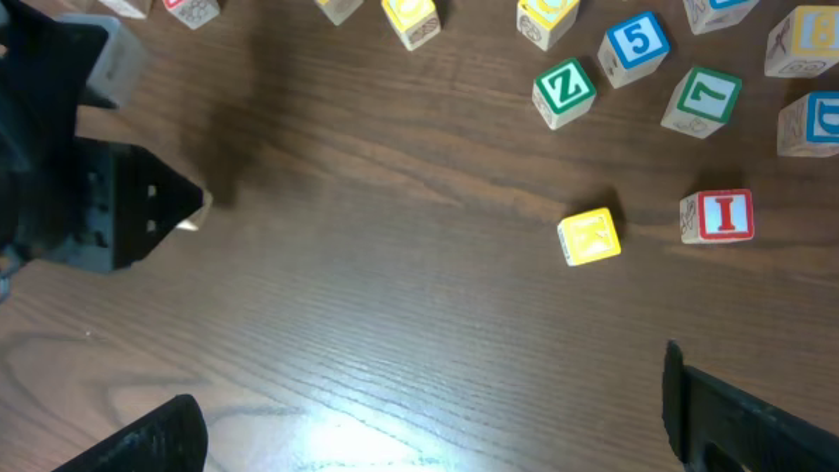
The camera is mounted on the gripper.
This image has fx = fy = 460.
The lateral move that lines the hand up with the yellow cube is 10.6 cm right.
Projected onto the approach axis, the distance from the fingertips to the yellow cube comes to 19.4 cm.
